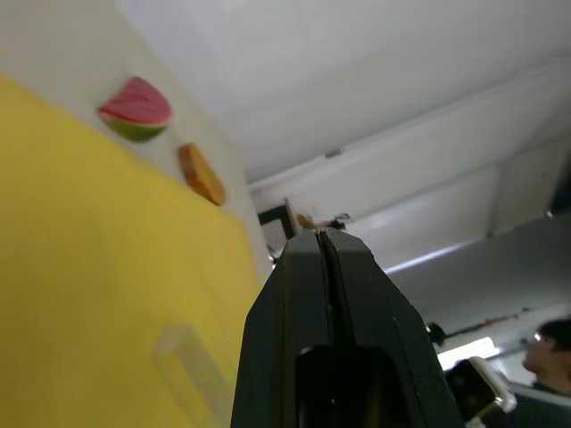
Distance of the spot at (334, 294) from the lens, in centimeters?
6.9
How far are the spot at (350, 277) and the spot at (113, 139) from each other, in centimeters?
33.5
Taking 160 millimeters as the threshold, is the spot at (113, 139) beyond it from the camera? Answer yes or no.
yes
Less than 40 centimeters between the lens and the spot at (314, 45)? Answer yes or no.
no
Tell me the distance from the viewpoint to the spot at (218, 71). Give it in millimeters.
866
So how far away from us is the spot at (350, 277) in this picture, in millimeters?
69
